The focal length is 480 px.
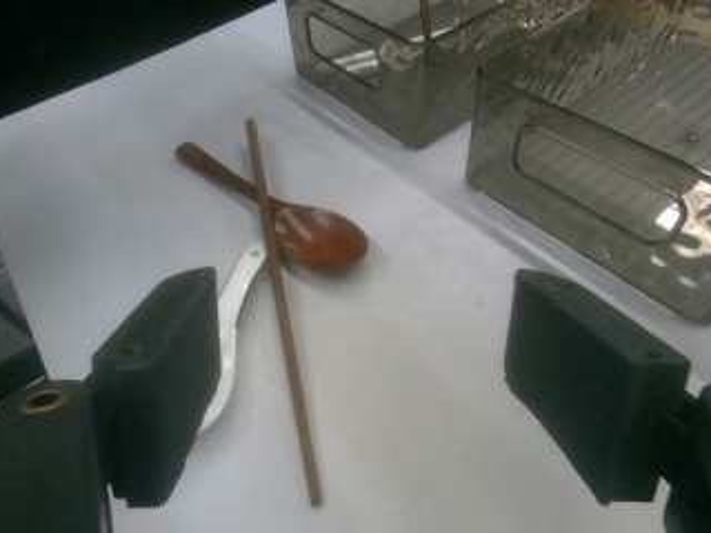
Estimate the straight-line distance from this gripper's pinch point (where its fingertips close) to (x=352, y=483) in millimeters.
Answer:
124

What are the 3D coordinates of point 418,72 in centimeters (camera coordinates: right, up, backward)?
(3.7, 11.6, -29.1)

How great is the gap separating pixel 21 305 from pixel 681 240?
0.349 meters

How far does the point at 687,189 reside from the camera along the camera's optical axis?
0.668 ft

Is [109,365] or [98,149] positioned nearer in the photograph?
[109,365]

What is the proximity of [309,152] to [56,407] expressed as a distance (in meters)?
0.299

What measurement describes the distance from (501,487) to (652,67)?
333mm

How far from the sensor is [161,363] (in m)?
0.068

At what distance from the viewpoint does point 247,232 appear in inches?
11.73

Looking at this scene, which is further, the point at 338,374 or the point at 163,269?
the point at 163,269

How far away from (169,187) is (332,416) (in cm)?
20.1

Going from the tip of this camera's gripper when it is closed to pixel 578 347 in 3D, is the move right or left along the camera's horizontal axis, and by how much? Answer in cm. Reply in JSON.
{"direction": "right", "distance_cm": 3.6}

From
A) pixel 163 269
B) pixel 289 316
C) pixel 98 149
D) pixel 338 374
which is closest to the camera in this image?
pixel 338 374

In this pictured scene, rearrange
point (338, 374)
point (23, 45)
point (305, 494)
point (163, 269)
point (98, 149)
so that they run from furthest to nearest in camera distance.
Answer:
point (23, 45) → point (98, 149) → point (163, 269) → point (338, 374) → point (305, 494)

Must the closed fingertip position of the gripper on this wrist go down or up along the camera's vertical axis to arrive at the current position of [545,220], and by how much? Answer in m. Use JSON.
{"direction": "up", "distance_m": 0.032}

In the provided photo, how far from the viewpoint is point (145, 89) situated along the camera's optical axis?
16.09 inches

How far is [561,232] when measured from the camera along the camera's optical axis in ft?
0.889

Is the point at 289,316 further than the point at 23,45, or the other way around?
the point at 23,45

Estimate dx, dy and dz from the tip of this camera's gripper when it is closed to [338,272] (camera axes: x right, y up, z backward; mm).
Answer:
(-10, 4, -161)

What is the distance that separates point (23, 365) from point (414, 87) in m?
0.366

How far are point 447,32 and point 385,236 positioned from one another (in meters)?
0.123

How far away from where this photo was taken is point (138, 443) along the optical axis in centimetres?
6.6

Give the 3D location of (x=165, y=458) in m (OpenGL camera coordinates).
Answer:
(-0.028, -0.028, -0.069)

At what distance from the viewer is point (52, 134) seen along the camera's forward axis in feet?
1.232

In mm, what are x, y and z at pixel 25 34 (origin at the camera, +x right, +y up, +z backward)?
(-663, 467, -917)

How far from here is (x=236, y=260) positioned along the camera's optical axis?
28.4cm

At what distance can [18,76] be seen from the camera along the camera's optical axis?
97.3cm
